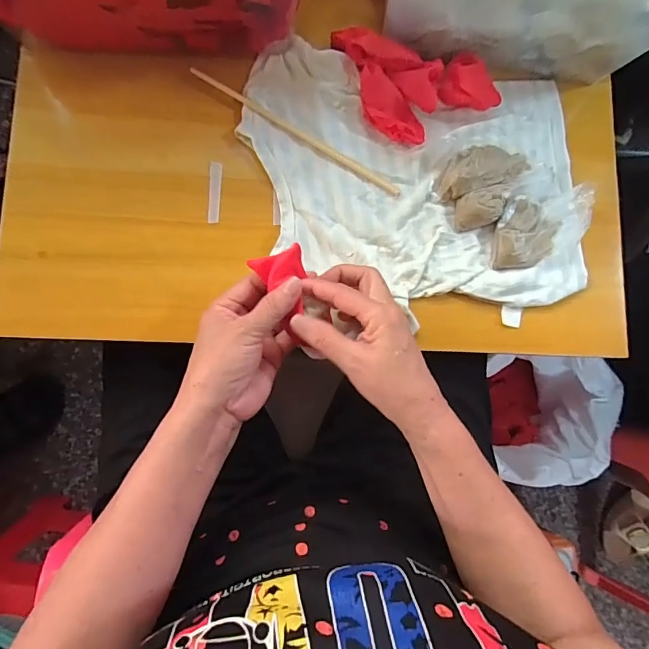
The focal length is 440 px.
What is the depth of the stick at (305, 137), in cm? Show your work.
Opposite edges: (189, 68), (398, 194)
True size ~ 23.3 cm
Apparent size = sqrt((398 - 189)**2 + (194 - 68)**2) = 244 px
Depth = focal length * true size / apparent size = 440 * 23.3 / 244 = 42.0 cm
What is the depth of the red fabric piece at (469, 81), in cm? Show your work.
Opposite edges: (437, 92), (499, 92)
True size ~ 6.1 cm
Apparent size = 499 - 437 = 62 px
Depth = focal length * true size / apparent size = 440 * 6.1 / 62 = 43.3 cm
